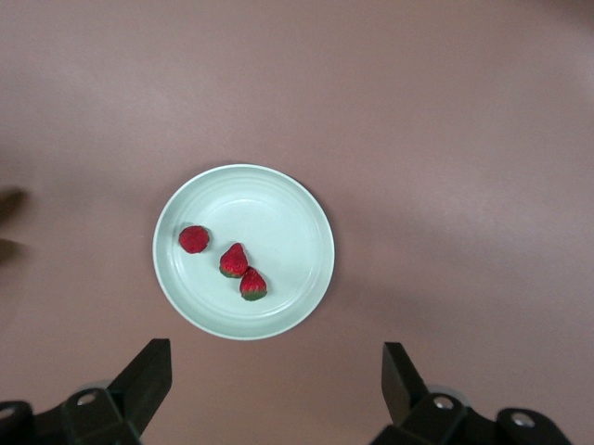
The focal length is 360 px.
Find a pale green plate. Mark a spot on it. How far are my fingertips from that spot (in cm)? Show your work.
Where the fingertips would meet: at (277, 362), depth ≈ 16.4 cm
Pale green plate: at (279, 198), depth ≈ 40.5 cm
Forward = object depth − fingertip depth = 40.5 − 16.4 = 24.1 cm
Right of the fingertips ≈ -1.2 cm
Down from the fingertips ≈ -9.3 cm
Total distance = √(forward² + right² + down²) = √(24.1² + (-1.2)² + (-9.3)²) = 25.9 cm
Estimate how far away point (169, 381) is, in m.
0.152
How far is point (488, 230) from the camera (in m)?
0.422
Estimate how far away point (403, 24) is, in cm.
38.1
